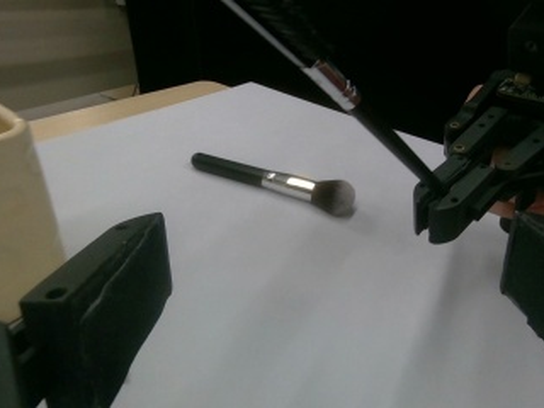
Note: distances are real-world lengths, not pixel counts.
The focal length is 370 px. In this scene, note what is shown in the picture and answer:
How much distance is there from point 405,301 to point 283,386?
0.362ft

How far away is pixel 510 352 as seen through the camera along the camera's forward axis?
0.747ft

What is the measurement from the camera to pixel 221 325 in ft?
0.748

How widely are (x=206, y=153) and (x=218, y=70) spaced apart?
1.105 metres

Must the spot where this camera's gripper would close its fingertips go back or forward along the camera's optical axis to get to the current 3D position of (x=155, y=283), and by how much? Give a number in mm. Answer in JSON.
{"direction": "back", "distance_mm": 25}

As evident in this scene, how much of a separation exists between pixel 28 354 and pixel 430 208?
0.148m

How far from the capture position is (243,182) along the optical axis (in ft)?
1.195

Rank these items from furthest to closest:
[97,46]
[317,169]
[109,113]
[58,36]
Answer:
[97,46], [58,36], [109,113], [317,169]

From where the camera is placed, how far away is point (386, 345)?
0.225m

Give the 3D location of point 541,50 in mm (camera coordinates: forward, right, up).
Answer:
(175, 136, 78)

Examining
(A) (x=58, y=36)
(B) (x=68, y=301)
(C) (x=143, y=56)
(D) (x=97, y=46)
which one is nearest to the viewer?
(B) (x=68, y=301)

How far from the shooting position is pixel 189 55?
141.7 cm

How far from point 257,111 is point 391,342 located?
38.2cm

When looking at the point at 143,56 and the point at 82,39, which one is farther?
the point at 82,39

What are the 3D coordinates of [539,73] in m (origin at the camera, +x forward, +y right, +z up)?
(0.186, 0.143, 0.070)

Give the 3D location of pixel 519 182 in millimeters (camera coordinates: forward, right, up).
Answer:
(169, 119, 10)

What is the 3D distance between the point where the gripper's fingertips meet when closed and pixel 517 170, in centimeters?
11.4

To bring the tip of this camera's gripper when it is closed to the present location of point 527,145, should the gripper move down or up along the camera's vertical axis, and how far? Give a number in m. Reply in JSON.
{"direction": "up", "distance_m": 0.037}

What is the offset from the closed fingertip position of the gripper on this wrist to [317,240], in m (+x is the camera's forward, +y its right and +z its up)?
(0.192, 0.020, -0.023)

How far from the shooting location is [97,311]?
6.5 cm

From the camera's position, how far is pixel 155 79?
1386mm

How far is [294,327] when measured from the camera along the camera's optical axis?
0.758 ft

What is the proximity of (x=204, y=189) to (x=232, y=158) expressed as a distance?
0.225ft

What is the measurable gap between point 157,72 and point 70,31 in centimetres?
39.1

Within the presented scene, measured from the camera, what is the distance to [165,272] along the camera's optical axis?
9.3 centimetres

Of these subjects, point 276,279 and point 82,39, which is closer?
point 276,279

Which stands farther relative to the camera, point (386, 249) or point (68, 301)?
point (386, 249)
